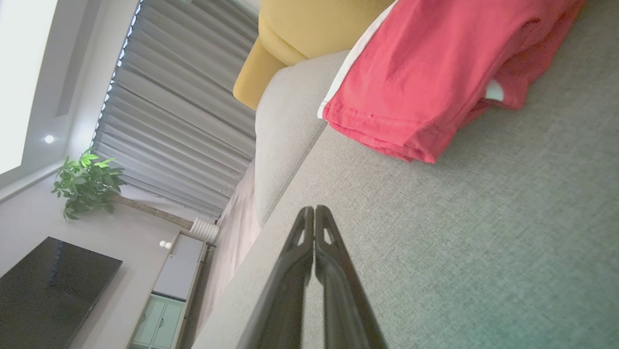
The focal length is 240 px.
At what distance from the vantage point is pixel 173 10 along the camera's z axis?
3028 mm

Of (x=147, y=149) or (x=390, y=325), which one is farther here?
(x=147, y=149)

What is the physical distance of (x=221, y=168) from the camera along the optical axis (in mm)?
3795

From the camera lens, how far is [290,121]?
735mm

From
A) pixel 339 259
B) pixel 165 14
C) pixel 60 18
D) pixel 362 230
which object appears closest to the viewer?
pixel 339 259

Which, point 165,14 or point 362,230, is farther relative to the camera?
point 165,14

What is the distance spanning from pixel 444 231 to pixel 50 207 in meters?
3.775

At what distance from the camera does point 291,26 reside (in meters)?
1.046

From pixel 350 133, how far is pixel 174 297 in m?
2.610

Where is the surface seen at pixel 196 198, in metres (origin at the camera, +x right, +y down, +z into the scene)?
(-1.806, 0.382, 3.894)

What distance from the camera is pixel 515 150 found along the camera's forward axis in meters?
0.133

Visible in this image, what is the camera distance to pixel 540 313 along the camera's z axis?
94 millimetres

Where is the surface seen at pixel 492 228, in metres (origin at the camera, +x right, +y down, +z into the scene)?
(0.097, 0.029, 0.124)

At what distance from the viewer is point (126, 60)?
310.8cm

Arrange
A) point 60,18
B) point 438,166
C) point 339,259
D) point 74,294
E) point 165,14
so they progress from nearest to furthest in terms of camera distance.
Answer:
point 339,259, point 438,166, point 74,294, point 60,18, point 165,14

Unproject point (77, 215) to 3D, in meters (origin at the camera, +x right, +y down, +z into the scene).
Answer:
(-2.611, 0.461, 2.640)

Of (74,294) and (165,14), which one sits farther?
(165,14)

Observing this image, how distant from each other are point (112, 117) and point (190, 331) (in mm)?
2941

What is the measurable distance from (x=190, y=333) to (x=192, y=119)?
2.680m

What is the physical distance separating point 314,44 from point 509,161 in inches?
42.05

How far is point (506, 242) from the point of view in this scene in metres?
0.116

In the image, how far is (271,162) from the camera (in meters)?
0.725

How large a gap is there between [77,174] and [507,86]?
12.434ft
